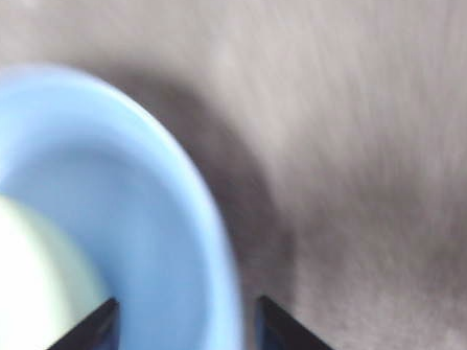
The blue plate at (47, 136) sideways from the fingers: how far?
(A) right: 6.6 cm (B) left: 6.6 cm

(B) left: 6.6 cm

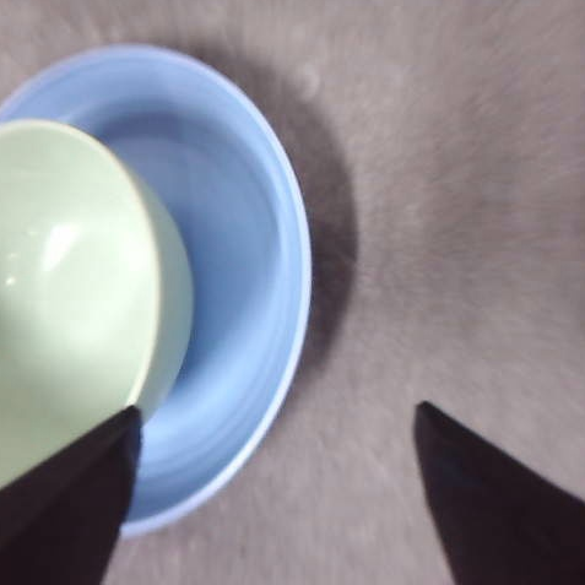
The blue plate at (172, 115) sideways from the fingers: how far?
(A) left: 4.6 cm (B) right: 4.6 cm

(A) left: 4.6 cm

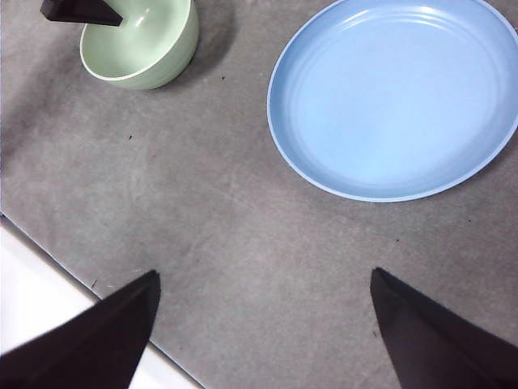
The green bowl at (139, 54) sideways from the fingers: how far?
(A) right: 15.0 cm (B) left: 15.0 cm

(B) left: 15.0 cm

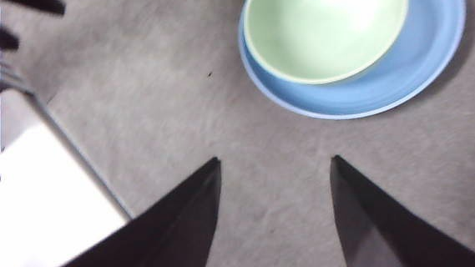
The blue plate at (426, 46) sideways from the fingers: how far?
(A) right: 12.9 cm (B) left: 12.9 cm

(A) right: 12.9 cm

